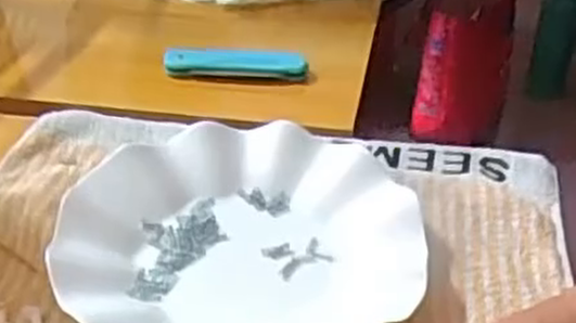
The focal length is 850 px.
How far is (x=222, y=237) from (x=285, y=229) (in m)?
0.034

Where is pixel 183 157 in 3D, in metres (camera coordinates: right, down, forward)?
(-0.060, -0.002, 0.487)

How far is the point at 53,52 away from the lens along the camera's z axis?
26.13 inches

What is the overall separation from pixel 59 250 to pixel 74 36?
29.8 centimetres

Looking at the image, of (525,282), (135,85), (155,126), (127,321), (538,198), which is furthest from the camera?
(135,85)

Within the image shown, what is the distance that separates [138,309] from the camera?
401 millimetres

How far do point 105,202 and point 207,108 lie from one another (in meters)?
0.155

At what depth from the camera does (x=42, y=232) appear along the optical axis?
44.9 cm

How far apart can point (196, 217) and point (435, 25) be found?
939mm

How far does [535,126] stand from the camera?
4.784 ft

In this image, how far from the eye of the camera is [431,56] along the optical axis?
4.418 ft

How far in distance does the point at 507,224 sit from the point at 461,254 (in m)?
0.035

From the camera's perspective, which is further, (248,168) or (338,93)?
(338,93)

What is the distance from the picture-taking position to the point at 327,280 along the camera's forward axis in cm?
42.6

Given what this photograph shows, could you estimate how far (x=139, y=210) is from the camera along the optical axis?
0.457 m

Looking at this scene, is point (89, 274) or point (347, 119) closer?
point (89, 274)

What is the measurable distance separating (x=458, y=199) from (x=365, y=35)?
191 millimetres

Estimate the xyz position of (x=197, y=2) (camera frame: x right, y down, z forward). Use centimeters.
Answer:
(-7.1, -12.3, 67.4)

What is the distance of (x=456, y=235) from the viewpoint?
45.9cm

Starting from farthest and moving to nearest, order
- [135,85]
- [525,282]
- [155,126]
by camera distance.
[135,85], [155,126], [525,282]

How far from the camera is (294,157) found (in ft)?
1.599

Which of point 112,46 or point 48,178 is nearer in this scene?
point 48,178

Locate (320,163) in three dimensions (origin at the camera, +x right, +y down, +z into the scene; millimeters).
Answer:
(18, 1, 481)
